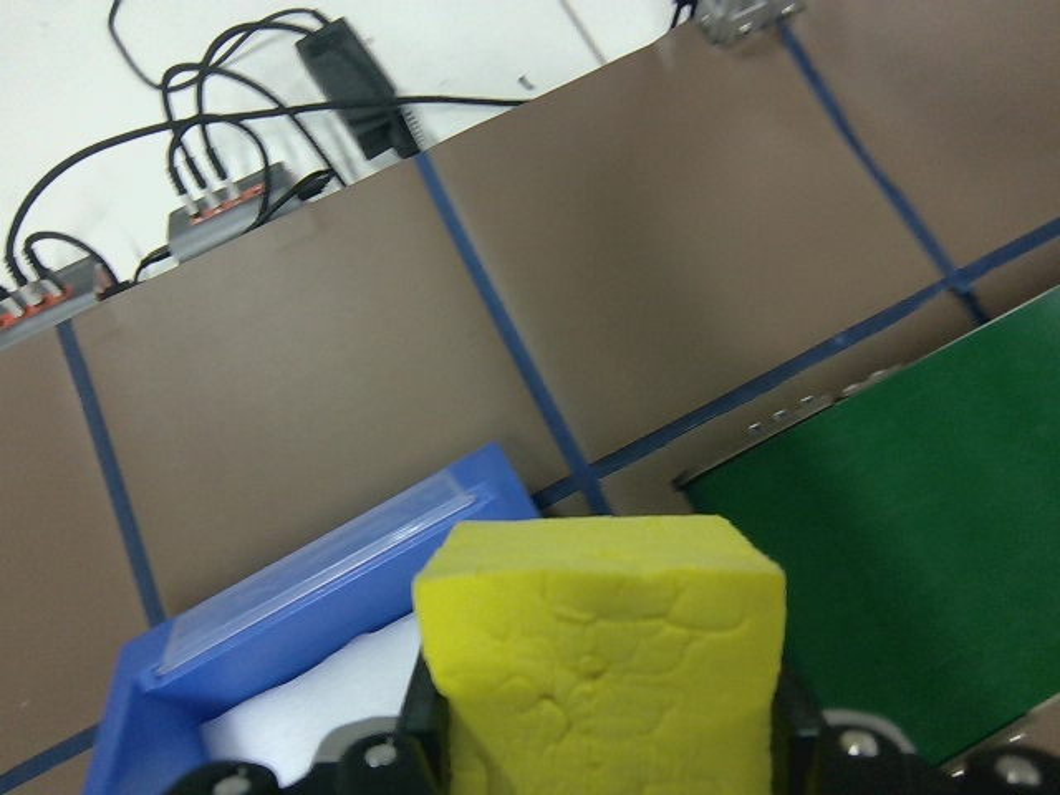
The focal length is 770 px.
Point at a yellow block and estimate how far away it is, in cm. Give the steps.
Location: (602, 653)
Edges: (424, 655), (779, 655)
Size in the image = 779 − 424 = 355 px
Actual size ≈ 5.8 cm
Depth = focal length × actual size / size in the image = 770 × 5.8 / 355 = 12.6 cm
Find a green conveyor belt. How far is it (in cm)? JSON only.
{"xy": [906, 505], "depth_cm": 34.5}
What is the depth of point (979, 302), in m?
0.440
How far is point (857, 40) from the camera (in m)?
0.500
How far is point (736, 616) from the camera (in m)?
0.123
